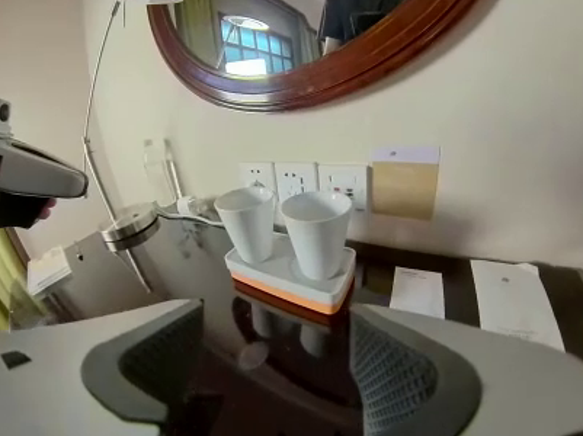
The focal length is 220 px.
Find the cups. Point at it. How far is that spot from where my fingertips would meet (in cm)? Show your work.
Where the fingertips would meet: pixel (265, 296), depth ≈ 10.7 cm
Cups: pixel (247, 224), depth ≈ 27.5 cm
Forward = object depth - fingertip depth = 27.5 - 10.7 = 16.8 cm
Right of the fingertips ≈ -3.3 cm
Down from the fingertips ≈ -1.4 cm
Distance = √(forward² + right² + down²) = √(16.8² + (-3.3)² + (-1.4)²) = 17.2 cm
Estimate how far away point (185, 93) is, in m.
0.520
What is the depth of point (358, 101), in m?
0.312
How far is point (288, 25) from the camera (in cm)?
31.1
